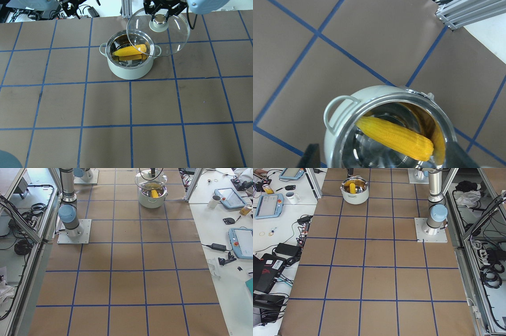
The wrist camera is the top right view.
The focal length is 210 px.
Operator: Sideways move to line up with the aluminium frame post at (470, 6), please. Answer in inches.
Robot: 8.1 in to the right, approximately.
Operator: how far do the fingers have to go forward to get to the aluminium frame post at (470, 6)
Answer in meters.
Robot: That'd be 0.283 m.
